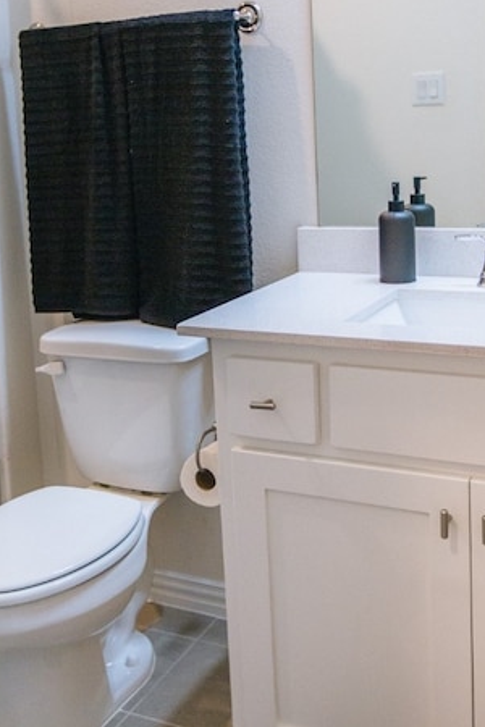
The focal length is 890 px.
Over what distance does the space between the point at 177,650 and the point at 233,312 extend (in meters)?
0.98

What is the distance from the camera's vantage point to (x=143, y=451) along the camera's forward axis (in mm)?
1945

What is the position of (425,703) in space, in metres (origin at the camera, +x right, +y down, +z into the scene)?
(0.29, 0.53, 1.50)

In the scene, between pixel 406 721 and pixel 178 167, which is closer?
pixel 406 721

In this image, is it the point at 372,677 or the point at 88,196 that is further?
the point at 88,196

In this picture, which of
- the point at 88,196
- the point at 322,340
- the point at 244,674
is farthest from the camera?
the point at 88,196

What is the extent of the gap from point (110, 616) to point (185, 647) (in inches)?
19.2

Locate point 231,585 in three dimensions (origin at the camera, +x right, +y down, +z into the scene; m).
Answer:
(-0.02, 0.38, 1.63)

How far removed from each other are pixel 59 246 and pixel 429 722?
125cm

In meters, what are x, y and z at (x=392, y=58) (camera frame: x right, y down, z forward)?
(0.30, -0.62, 1.74)

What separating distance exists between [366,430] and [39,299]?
39.8 inches

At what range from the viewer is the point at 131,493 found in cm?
203

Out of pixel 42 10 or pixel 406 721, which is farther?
pixel 42 10

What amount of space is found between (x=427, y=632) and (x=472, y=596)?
10cm

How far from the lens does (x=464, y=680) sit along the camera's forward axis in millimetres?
1454

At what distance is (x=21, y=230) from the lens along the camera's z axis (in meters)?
2.25

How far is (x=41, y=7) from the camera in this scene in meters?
2.08

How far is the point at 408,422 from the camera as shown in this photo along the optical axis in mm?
1390

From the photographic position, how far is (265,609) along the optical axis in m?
1.60

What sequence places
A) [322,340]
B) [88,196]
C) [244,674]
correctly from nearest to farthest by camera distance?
[322,340] < [244,674] < [88,196]

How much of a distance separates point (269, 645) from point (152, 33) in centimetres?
123

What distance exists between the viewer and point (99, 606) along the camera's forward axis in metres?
1.68

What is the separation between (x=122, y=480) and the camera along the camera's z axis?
6.56ft
